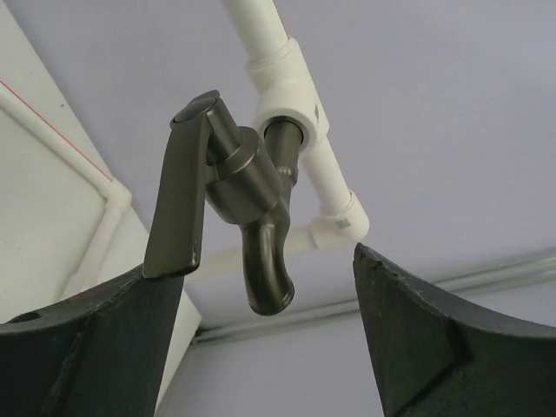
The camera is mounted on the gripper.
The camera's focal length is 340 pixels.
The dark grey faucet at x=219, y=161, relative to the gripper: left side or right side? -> left
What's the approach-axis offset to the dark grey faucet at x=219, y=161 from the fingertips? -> 0.9 centimetres
